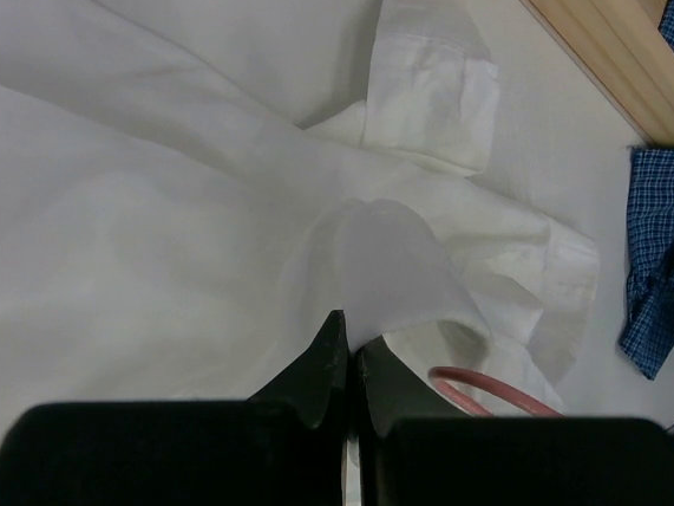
<question>What's the distance from my viewpoint to the point at (584, 149)? Use mm.</question>
<answer>365 mm</answer>
<question>What's the spatial distance between the point at (600, 98) and the point at (314, 361)? Use mm.</question>
<answer>369 mm</answer>
<question>distance camera the point at (145, 127)
Use mm.</question>
<answer>225 mm</answer>
<question>how far is the point at (584, 149) from the point at (54, 382) in real life
Use mm.</question>
<answer>394 mm</answer>
<question>In this picture, how far from the camera is the point at (381, 333)? Use mm.</question>
<answer>120 mm</answer>
<question>camera to the point at (314, 361) distance pls
Use mm.</question>
<answer>101 mm</answer>
<question>Estimate how far from the lens the point at (633, 227) is. Use mm.</question>
<answer>406 mm</answer>
